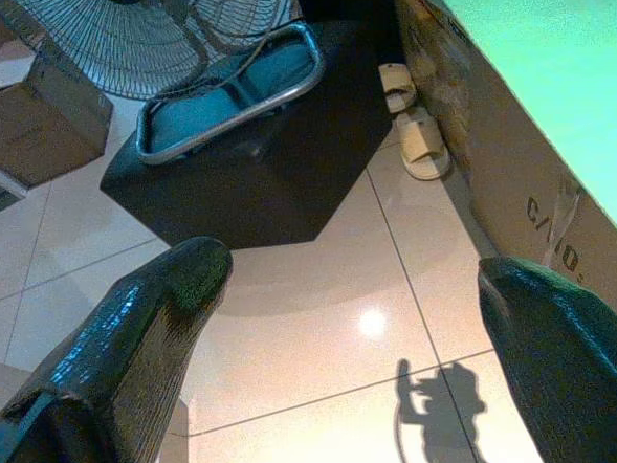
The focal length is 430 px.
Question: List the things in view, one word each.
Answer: Fan, slippers, boxes, floor, gripper, shadow

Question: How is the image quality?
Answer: The image is grainy, with a bright reflection of light on the floor.

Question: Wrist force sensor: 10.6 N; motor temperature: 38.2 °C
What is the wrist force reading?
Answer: The wrist force sensor reads 10.6 N.

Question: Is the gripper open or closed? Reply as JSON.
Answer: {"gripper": "open"}

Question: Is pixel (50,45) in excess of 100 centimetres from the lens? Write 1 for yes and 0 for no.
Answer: 0

